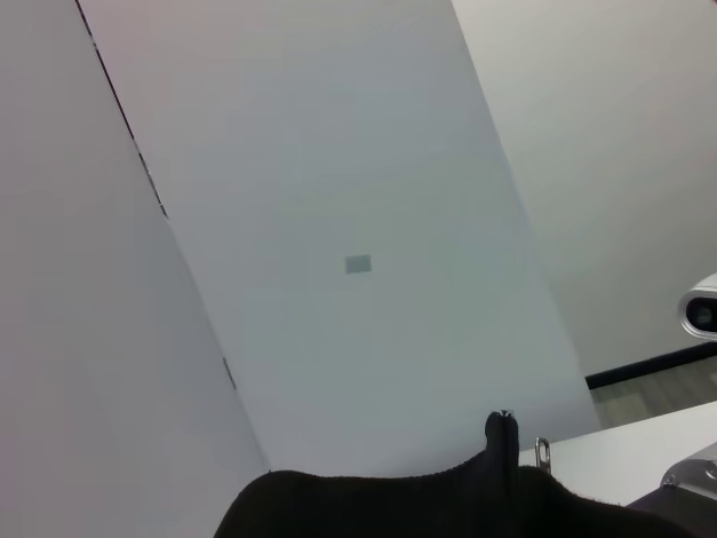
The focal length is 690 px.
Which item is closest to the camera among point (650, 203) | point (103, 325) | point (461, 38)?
point (103, 325)

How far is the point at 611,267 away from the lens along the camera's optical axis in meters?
2.587

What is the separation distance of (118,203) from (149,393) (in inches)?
8.39

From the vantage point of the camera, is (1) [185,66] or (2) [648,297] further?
(2) [648,297]

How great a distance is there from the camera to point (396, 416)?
2.822ft

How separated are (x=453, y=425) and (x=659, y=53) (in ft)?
6.420

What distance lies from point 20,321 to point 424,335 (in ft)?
1.495

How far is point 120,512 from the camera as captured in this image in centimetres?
58.5

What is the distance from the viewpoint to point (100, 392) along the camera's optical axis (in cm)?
61.3

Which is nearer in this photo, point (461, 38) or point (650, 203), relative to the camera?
point (461, 38)

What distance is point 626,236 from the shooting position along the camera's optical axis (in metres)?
2.542

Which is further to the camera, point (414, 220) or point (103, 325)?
point (414, 220)

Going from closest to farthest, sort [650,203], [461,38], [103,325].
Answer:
[103,325]
[461,38]
[650,203]

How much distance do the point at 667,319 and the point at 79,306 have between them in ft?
8.067

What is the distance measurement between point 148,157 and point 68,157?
157mm

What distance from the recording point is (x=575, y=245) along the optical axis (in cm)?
257.1

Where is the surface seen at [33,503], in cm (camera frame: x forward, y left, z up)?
(49.5, 23.0, -16.6)

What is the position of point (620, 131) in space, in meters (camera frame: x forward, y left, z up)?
(2.426, -0.897, 0.473)

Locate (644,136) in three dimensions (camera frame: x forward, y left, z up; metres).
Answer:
(2.424, -0.978, 0.453)

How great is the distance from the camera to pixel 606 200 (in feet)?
8.224

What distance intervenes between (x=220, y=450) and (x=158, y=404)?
124 millimetres

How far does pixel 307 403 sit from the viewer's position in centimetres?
87.2

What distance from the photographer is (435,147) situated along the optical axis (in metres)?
0.804
